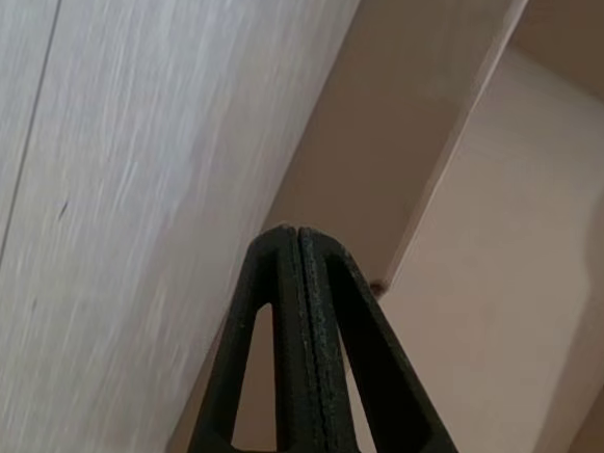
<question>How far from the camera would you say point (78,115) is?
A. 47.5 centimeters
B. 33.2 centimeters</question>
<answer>B</answer>
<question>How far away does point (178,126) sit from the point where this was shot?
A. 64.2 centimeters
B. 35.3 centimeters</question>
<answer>B</answer>
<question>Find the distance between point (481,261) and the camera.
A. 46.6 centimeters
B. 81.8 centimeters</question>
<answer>A</answer>
